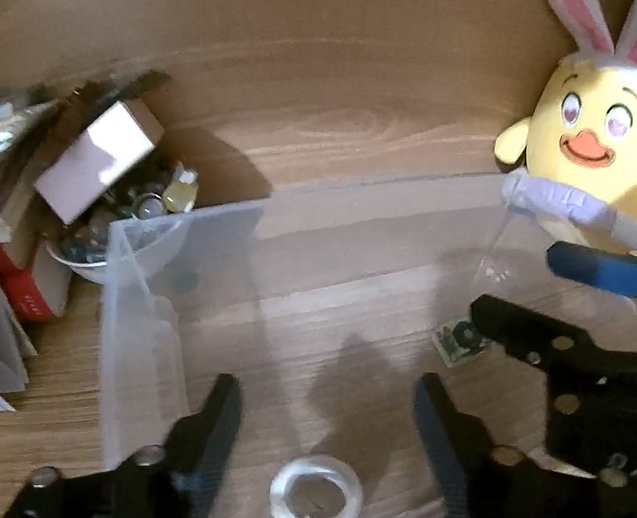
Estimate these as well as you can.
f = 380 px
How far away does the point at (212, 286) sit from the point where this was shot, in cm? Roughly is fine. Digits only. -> 22
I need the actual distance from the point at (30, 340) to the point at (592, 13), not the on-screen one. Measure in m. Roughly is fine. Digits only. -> 0.50
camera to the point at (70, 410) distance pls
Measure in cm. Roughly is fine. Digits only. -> 18
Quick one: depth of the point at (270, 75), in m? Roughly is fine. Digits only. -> 0.25
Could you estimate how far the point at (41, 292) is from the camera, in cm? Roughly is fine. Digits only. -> 19
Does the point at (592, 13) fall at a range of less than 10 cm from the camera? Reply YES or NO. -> NO
